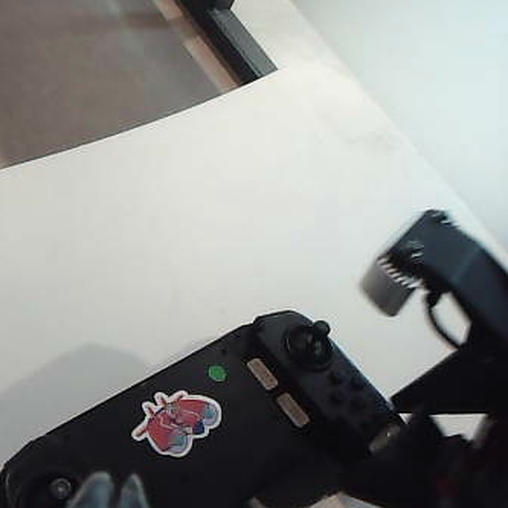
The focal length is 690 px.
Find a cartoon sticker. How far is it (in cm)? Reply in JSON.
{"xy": [179, 418], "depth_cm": 36.7}
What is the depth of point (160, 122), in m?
0.522
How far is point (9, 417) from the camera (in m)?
0.358
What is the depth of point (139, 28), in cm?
172.9
